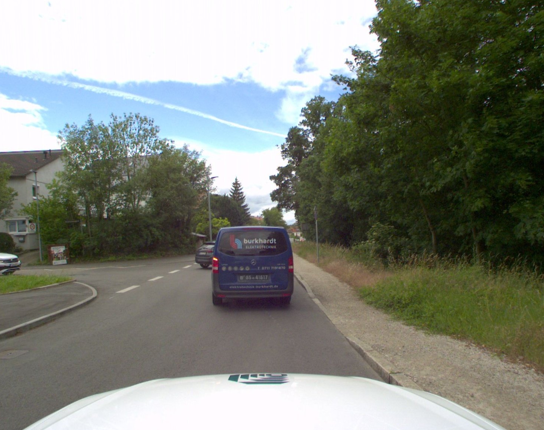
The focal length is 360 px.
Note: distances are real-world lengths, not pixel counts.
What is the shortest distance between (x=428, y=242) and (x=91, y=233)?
2271 cm

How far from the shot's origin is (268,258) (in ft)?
25.2

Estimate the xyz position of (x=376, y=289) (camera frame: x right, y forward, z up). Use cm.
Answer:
(215, 757, -154)

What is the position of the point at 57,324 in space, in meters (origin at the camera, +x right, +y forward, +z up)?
(-4.02, 6.42, -2.02)

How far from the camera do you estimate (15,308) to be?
7.51 metres

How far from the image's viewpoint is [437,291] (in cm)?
668

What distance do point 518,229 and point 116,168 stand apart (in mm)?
23039

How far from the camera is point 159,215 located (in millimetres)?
30713

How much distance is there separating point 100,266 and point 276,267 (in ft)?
58.1

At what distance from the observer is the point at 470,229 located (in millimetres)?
12714

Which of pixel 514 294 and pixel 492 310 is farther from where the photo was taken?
pixel 514 294

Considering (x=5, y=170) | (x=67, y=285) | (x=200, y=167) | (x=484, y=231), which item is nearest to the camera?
(x=484, y=231)

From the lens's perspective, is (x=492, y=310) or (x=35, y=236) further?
(x=35, y=236)

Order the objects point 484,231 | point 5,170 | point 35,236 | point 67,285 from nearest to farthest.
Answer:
point 484,231
point 67,285
point 5,170
point 35,236

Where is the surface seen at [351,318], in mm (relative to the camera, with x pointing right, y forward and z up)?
(1477, 6770, -1927)

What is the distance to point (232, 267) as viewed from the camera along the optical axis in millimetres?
7606

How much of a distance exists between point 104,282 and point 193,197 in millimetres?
18780

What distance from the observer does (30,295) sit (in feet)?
30.9

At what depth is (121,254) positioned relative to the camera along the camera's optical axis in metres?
25.9

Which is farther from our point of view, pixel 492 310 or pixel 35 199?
pixel 35 199

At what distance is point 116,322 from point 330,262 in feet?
33.3

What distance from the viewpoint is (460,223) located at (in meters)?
11.5

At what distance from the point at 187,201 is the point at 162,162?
4.22 meters
